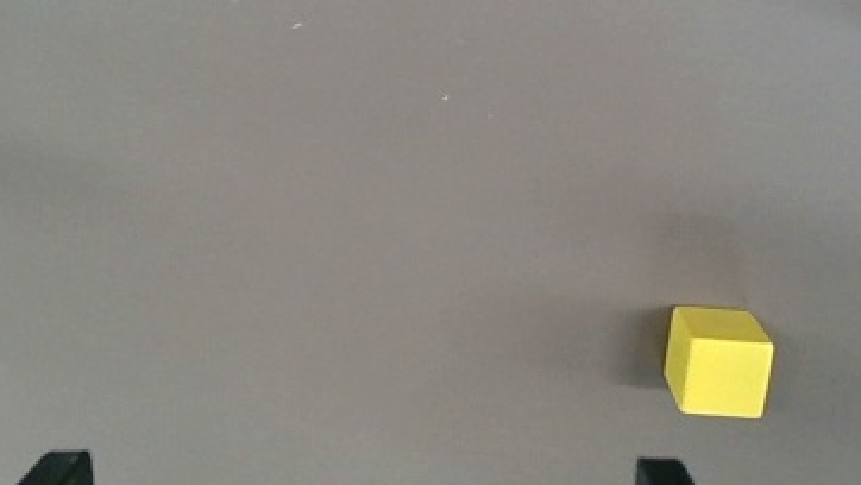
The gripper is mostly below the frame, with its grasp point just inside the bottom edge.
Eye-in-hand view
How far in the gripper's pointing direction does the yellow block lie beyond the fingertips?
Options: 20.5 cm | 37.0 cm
37.0 cm
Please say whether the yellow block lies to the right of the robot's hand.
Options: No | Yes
Yes
